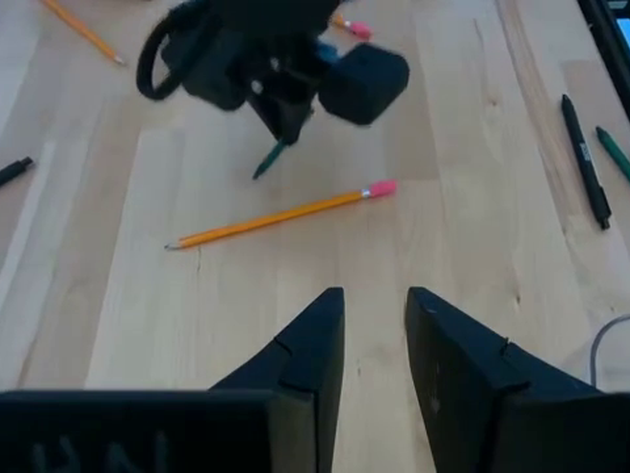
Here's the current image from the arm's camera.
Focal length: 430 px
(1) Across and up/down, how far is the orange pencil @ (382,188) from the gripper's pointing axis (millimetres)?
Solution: right: 29mm, down: 28mm
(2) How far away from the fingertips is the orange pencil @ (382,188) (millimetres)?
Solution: ~271mm
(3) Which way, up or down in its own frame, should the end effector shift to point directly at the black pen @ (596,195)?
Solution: down
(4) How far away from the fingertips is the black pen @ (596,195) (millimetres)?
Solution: ~334mm
